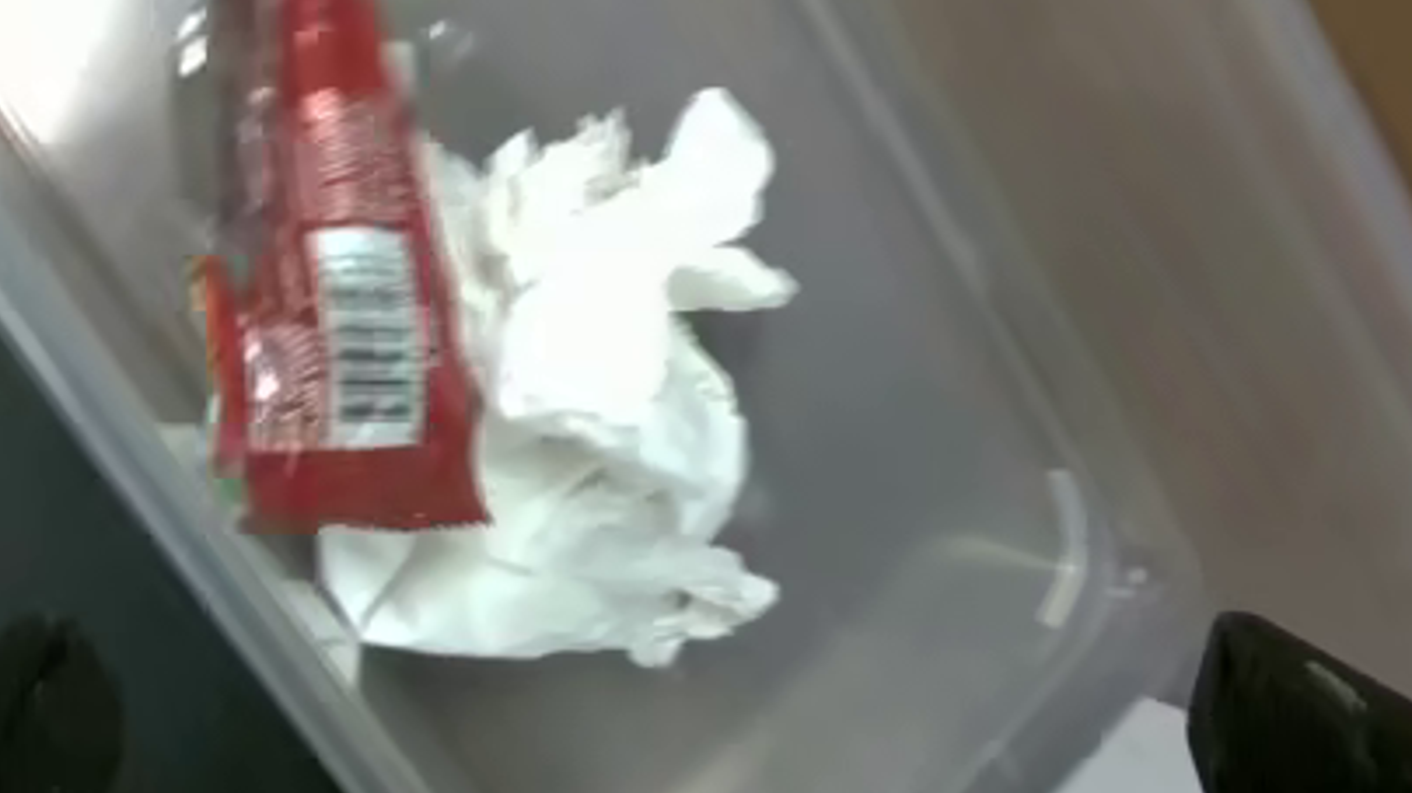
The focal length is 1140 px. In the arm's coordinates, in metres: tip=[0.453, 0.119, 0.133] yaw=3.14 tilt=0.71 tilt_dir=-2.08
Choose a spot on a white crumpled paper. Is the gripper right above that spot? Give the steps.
White crumpled paper: at (599, 427)
Where the gripper would land: (418, 558)
Error right in the picture ≈ 0.027 m
Error up in the picture ≈ 0.022 m
Picture right, in the arm's axes = (cos(yaw), sin(yaw)) = (cos(3.14), sin(3.14)) = (-1.000, 0.002)
Picture up, in the arm's axes = (-sin(yaw), cos(yaw)) = (-0.002, -1.000)
Move = error right * picture right + error up * picture up = 0.027 * (-1.000, 0.002) + 0.022 * (-0.002, -1.000) = (-0.027, -0.022) m
New position = tip + move = (0.453, 0.119) + (-0.027, -0.022) = (0.426, 0.097) m
Distance to move = sqrt((-0.027)^2 + (-0.022)^2) = 0.035 m
Lined up (within 0.02 m)? 0.035 >= 0.02, so no
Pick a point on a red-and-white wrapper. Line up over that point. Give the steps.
Red-and-white wrapper: at (323, 288)
Where the gripper would land: (418, 558)
Error right in the picture ≈ -0.019 m
Error up in the picture ≈ 0.042 m
Picture right, in the arm's axes = (cos(yaw), sin(yaw)) = (cos(3.14), sin(3.14)) = (-1.000, 0.002)
Picture up, in the arm's axes = (-sin(yaw), cos(yaw)) = (-0.002, -1.000)
Move = error right * picture right + error up * picture up = -0.019 * (-1.000, 0.002) + 0.042 * (-0.002, -1.000) = (0.019, -0.042) m
New position = tip + move = (0.453, 0.119) + (0.019, -0.042) = (0.472, 0.077) m
Distance to move = sqrt(0.019^2 + (-0.042)^2) = 0.046 m
Already lined up (within 0.02 m)? 0.046 >= 0.02, so no
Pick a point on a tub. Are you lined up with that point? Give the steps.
Tub: at (1071, 340)
Where the gripper would land: (418, 558)
Error right in the picture ≈ 0.165 m
Error up in the picture ≈ 0.045 m
Picture right, in the arm's axes = (cos(yaw), sin(yaw)) = (cos(3.14), sin(3.14)) = (-1.000, 0.002)
Picture up, in the arm's axes = (-sin(yaw), cos(yaw)) = (-0.002, -1.000)
Move = error right * picture right + error up * picture up = 0.165 * (-1.000, 0.002) + 0.045 * (-0.002, -1.000) = (-0.165, -0.045) m
New position = tip + move = (0.453, 0.119) + (-0.165, -0.045) = (0.288, 0.074) m
Distance to move = sqrt((-0.165)^2 + (-0.045)^2) = 0.171 m
Lined up (within 0.02 m)? 0.171 >= 0.02, so no
